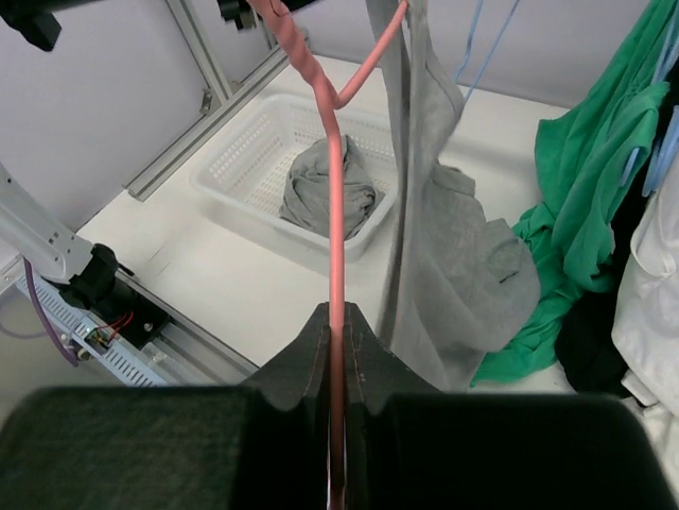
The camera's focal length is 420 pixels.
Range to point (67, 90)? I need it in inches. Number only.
30
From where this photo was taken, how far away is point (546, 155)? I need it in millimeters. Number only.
619
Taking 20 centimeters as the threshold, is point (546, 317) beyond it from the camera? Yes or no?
yes
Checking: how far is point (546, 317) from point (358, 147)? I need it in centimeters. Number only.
43
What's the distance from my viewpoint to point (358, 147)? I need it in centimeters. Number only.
76
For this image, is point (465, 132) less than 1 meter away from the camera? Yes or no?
yes
